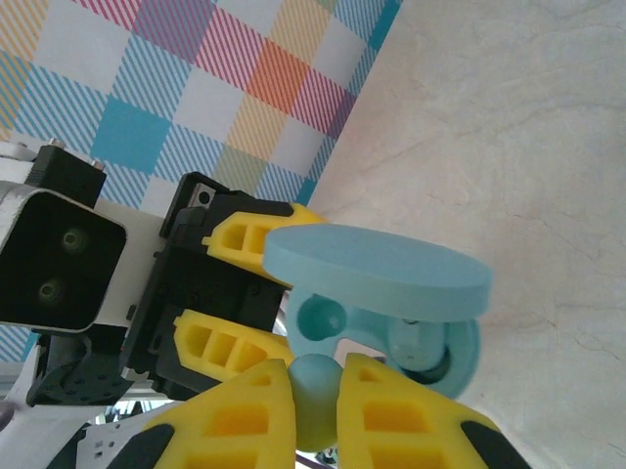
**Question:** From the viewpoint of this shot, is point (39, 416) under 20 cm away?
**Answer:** no

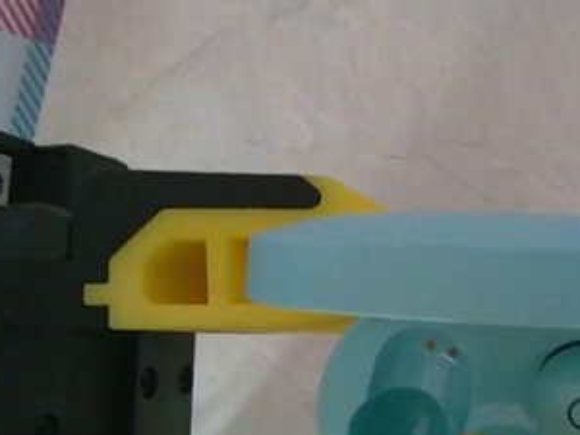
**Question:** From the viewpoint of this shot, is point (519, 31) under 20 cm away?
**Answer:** no

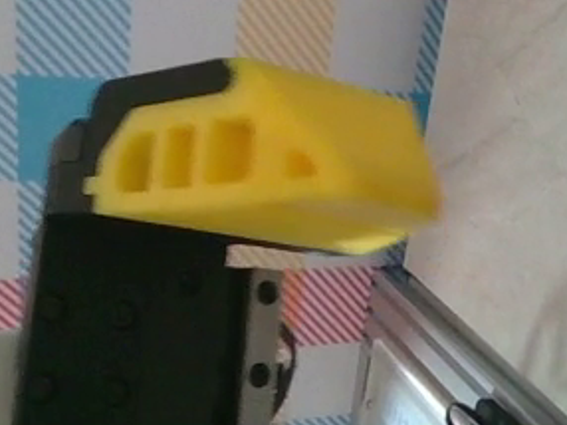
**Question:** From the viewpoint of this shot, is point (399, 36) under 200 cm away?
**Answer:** yes

